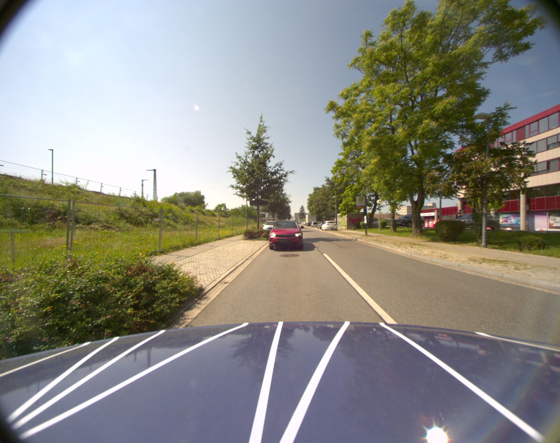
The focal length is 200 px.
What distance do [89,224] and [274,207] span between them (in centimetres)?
2158

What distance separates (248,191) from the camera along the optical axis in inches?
612

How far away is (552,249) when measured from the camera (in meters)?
7.96

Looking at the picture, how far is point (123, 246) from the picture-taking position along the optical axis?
961cm

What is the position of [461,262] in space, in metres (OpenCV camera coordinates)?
(6.23, 1.33, 6.80)

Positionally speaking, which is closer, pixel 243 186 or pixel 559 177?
pixel 243 186

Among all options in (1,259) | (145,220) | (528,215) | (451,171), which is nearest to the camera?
(1,259)

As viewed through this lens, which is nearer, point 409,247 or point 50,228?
point 409,247

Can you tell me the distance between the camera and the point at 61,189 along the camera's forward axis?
21.7 m

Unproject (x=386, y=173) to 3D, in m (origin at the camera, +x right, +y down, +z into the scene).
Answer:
(8.48, -4.02, 15.82)

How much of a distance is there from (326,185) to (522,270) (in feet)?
140

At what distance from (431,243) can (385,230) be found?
11.8m

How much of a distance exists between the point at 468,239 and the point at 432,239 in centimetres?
181

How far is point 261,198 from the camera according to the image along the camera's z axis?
55.6 feet

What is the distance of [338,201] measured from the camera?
43.1 metres

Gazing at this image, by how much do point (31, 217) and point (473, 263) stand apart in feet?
72.0

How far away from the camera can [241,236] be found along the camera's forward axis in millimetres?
19998

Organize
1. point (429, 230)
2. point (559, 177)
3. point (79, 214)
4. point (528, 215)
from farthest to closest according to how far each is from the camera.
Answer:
point (528, 215), point (559, 177), point (429, 230), point (79, 214)

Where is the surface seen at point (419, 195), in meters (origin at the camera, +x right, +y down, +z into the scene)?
(10.16, -2.08, 14.40)

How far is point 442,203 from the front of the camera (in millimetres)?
12267

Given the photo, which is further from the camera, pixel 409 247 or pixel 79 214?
pixel 79 214

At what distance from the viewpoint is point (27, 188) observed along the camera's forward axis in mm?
18310

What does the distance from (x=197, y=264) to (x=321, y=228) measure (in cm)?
3076
